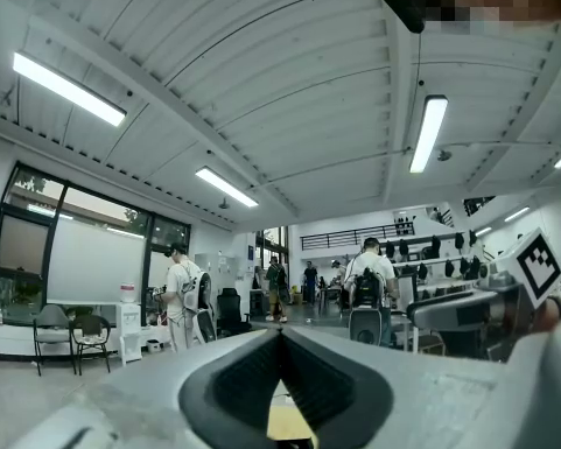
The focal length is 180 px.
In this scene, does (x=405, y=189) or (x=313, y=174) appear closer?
(x=313, y=174)

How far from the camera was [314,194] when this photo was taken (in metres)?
3.297

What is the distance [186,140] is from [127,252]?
7.265ft

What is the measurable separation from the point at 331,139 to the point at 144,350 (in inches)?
161.83

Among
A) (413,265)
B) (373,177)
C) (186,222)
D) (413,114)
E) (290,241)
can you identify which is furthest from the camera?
(290,241)

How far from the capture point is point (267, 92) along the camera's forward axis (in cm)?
141.0

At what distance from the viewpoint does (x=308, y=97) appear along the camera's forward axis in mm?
1463

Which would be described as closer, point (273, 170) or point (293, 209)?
point (273, 170)

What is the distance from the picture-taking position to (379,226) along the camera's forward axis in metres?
4.736

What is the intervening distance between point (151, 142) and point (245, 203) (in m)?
1.584

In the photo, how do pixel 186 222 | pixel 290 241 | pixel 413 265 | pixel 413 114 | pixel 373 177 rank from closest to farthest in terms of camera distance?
pixel 413 114, pixel 413 265, pixel 373 177, pixel 186 222, pixel 290 241

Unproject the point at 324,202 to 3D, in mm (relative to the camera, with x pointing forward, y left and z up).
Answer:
(3628, -927, 468)

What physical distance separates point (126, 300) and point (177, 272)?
123.0 centimetres

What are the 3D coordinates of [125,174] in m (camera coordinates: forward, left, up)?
(2.223, 2.489, 0.859)

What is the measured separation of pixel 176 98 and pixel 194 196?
210.3 centimetres

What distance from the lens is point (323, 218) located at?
3677 mm

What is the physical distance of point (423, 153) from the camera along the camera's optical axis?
1.609 m

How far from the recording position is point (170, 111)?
125.9 cm

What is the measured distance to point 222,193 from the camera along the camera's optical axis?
10.250 feet

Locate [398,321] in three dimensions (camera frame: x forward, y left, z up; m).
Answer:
(1.562, -1.301, -1.034)

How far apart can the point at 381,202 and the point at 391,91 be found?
2.305 m

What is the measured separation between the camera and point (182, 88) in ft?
4.063

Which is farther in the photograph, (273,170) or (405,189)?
(405,189)
